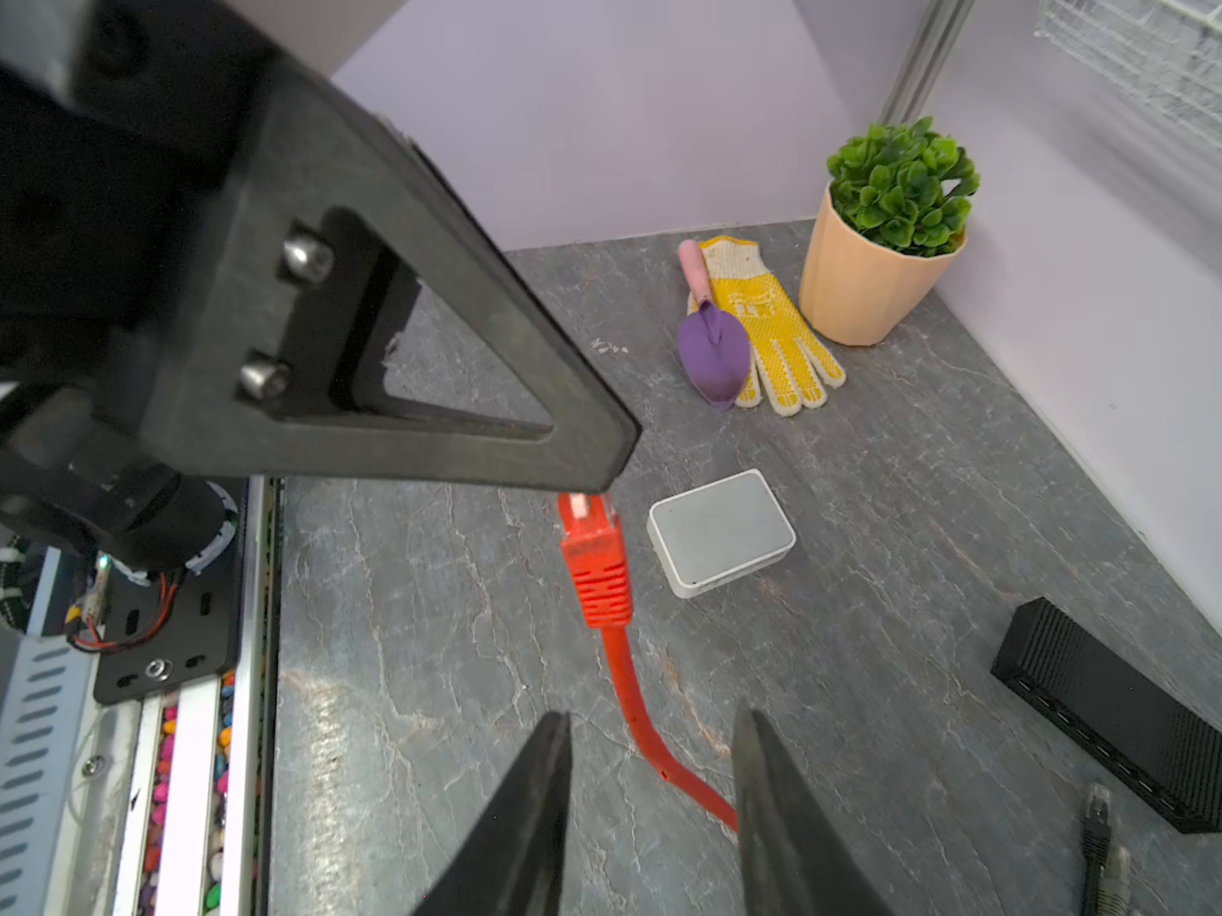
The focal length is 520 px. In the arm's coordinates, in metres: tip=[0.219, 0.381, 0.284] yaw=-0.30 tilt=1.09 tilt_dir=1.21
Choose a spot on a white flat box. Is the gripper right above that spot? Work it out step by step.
White flat box: pixel (721, 532)
Going straight down, the gripper lands at: (591, 809)
Error right in the image ≈ 0.091 m
Error up in the image ≈ 0.167 m
Image right, in the arm's axes = (cos(yaw), sin(yaw)) = (cos(-0.30), sin(-0.30)) = (0.955, -0.296)
Image up, in the arm's axes = (-sin(yaw), cos(yaw)) = (0.296, 0.955)
Move = error right · image right + error up · image up = 0.091 · (0.955, -0.296) + 0.167 · (0.296, 0.955) = (0.136, 0.133) m
Target = tip + move = (0.219, 0.381) + (0.136, 0.133) = (0.355, 0.514) m
Distance to move = √(0.136² + 0.133²) = 0.190 m
Lined up (within 0.02 m)? 0.190 ≥ 0.02, so no
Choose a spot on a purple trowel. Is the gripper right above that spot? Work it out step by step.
Purple trowel: pixel (711, 352)
Going straight down, the gripper lands at: (591, 809)
Error right in the image ≈ 0.095 m
Error up in the image ≈ 0.345 m
Image right, in the arm's axes = (cos(yaw), sin(yaw)) = (cos(-0.30), sin(-0.30)) = (0.955, -0.296)
Image up, in the arm's axes = (-sin(yaw), cos(yaw)) = (0.296, 0.955)
Move = error right · image right + error up · image up = 0.095 · (0.955, -0.296) + 0.345 · (0.296, 0.955) = (0.193, 0.301) m
Target = tip + move = (0.219, 0.381) + (0.193, 0.301) = (0.412, 0.682) m
Distance to move = √(0.193² + 0.301²) = 0.358 m
Lined up (within 0.02 m)? 0.358 ≥ 0.02, so no
